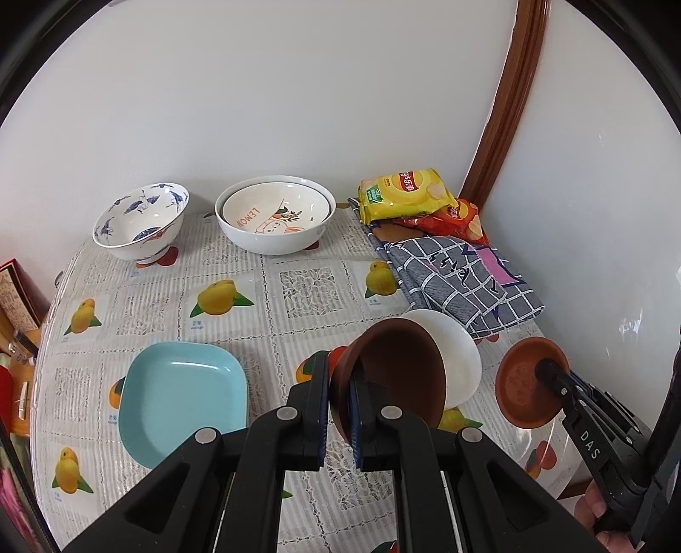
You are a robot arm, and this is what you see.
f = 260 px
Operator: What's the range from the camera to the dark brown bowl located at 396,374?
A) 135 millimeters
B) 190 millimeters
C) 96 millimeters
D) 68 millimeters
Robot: A
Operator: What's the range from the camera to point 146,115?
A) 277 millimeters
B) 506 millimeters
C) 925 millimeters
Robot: A
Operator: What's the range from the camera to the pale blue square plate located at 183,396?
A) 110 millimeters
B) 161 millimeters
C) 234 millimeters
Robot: C
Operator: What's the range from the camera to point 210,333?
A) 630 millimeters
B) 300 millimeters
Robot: B
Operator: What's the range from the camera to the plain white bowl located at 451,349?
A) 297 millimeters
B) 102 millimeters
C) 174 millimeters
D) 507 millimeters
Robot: A
